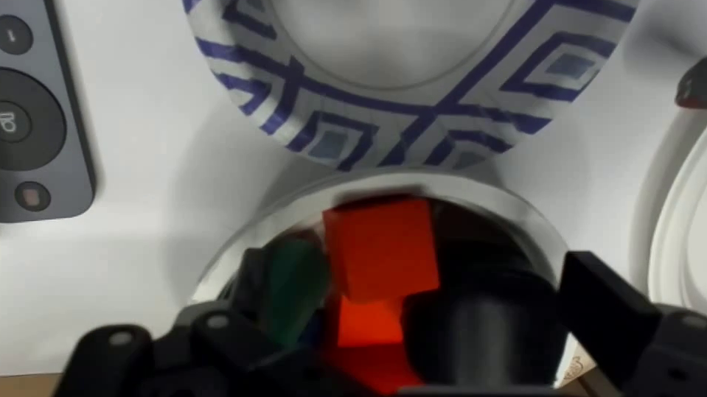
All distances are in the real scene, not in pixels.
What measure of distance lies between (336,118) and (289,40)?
0.034m

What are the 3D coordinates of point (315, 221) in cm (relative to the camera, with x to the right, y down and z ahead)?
(-1.5, 0.9, 21.1)

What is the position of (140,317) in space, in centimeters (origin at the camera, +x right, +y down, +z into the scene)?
(-9.9, 5.5, 24.2)

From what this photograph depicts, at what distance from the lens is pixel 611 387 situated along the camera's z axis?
0.281 meters

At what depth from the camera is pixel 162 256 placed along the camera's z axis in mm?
231

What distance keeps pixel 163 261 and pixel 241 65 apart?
0.349 feet

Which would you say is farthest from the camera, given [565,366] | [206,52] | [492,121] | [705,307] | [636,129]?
[705,307]

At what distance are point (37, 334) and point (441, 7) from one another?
0.223m

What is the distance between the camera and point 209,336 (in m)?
0.107

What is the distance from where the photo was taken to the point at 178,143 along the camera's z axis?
210 mm

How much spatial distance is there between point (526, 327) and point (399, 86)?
100mm

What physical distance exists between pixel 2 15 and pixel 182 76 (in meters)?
0.060

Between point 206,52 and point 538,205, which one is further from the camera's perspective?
point 538,205

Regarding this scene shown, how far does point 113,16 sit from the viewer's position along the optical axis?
0.606ft

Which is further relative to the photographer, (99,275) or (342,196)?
(99,275)

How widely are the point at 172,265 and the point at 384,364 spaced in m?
0.102

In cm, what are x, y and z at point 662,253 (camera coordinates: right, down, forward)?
(14.3, 2.6, 26.4)

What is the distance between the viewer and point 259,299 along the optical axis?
12.9 cm

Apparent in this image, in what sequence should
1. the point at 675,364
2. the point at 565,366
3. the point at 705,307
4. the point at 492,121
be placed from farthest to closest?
1. the point at 705,307
2. the point at 565,366
3. the point at 492,121
4. the point at 675,364

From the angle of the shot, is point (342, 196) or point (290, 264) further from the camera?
point (290, 264)

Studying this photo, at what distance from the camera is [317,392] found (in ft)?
0.281

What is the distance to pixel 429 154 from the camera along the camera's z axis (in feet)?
0.641

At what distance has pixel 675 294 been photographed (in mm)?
275
